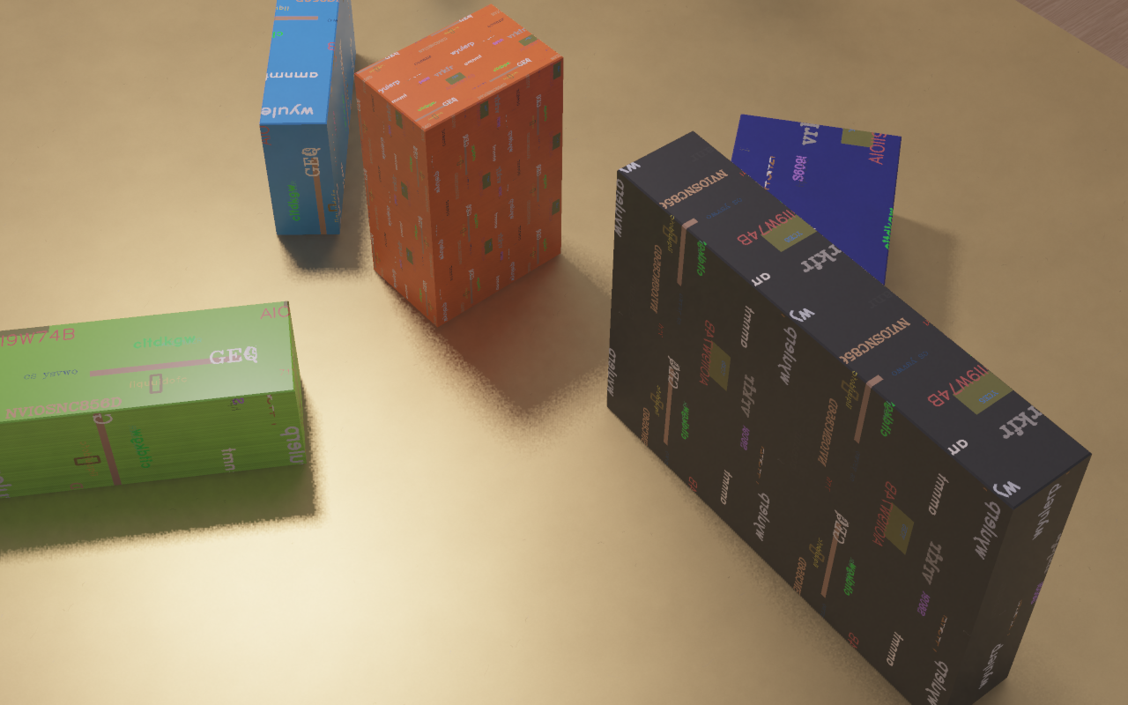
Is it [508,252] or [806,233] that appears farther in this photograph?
[508,252]

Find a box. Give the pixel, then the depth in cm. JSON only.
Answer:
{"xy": [833, 425], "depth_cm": 81.9}

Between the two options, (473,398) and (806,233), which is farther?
(473,398)

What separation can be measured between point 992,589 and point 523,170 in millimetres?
382

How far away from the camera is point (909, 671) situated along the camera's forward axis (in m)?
0.868

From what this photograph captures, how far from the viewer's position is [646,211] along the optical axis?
86.8 cm

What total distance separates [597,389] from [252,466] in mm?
204

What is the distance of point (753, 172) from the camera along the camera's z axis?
3.449ft

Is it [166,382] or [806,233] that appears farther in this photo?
[166,382]

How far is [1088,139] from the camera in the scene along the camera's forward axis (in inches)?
46.17

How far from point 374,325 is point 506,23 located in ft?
0.652

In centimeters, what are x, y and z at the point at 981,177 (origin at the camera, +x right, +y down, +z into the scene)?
(27.5, -11.5, 114.6)

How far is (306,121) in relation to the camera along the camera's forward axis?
40.77 inches

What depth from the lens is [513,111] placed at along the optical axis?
0.976 metres

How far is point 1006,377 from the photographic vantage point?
1030 mm

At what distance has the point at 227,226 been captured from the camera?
1108mm

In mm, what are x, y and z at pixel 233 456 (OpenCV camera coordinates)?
(-183, 58, 966)

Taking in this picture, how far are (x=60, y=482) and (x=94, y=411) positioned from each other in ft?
0.204
